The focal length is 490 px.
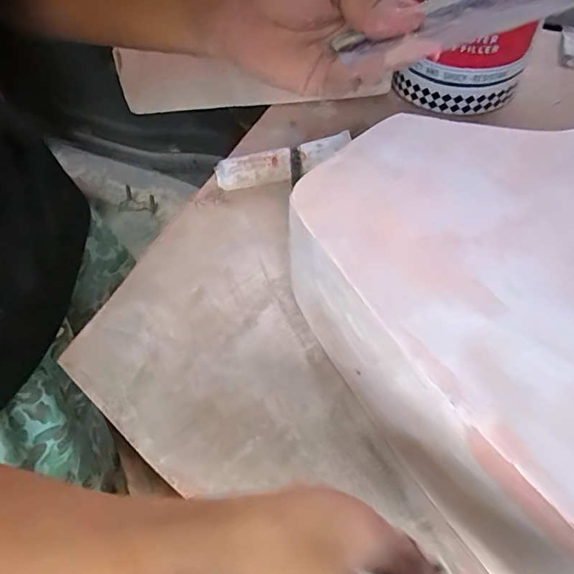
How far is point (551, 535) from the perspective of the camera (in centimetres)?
26.4

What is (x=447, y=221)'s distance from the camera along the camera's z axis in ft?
1.183

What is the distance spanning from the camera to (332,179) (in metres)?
0.385

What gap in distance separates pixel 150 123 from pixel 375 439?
1.124 metres

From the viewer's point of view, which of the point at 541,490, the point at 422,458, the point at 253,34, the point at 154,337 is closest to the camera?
the point at 541,490

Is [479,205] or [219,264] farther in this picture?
[219,264]

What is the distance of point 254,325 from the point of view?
0.463 metres

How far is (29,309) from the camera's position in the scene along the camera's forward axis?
17.17 inches

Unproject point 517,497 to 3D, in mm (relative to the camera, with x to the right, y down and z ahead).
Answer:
(118, 108, 272)

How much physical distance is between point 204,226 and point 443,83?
0.345 metres

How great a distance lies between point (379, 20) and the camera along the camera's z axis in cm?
26.7

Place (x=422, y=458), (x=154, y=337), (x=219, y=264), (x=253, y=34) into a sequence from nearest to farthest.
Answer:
1. (x=253, y=34)
2. (x=422, y=458)
3. (x=154, y=337)
4. (x=219, y=264)

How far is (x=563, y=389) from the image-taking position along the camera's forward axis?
0.954 ft

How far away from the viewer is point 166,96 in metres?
0.612

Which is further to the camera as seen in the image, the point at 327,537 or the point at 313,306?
the point at 313,306

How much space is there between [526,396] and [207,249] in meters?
0.335

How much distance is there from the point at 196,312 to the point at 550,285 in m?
0.296

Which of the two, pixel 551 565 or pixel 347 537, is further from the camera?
pixel 551 565

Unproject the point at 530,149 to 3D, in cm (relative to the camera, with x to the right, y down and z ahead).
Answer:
(18.7, -10.7, 38.5)

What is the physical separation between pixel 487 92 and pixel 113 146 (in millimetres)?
1043

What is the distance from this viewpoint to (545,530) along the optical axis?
267 mm

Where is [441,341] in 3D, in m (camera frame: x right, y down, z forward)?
(0.091, 0.032, 0.303)

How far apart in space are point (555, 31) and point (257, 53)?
0.642 meters
